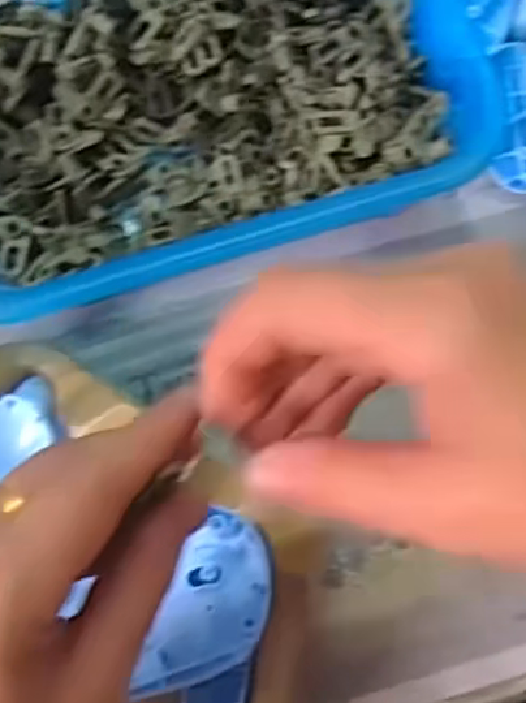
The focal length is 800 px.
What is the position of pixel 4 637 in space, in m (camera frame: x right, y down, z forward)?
(-0.058, 0.064, 0.184)

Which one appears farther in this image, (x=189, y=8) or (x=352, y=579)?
(x=189, y=8)

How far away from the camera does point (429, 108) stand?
353mm

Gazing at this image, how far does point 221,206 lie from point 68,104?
0.285 ft

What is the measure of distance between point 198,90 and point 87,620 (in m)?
0.261

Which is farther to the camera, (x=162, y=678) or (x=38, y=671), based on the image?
(x=162, y=678)

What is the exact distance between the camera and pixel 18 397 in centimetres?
33.4

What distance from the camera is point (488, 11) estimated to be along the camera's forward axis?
0.376 metres

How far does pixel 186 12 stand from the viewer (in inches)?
14.80

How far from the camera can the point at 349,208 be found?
336 mm

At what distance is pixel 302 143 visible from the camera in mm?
370

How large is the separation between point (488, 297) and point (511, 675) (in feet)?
0.681

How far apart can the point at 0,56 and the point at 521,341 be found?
0.294 metres

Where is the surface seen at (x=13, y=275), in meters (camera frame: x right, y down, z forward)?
(-0.109, -0.034, 0.354)

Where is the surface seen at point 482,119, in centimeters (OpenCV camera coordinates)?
(9.6, -10.1, 34.3)

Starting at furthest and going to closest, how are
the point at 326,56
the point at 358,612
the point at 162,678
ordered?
the point at 326,56 → the point at 358,612 → the point at 162,678

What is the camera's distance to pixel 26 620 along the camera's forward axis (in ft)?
0.618

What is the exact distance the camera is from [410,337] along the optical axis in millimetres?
174

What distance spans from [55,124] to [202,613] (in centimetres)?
23.0

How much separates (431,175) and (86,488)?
0.208 meters

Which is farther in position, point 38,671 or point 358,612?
point 358,612

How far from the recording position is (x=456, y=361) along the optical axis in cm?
17.3

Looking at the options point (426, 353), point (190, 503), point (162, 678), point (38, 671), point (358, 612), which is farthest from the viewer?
point (358, 612)
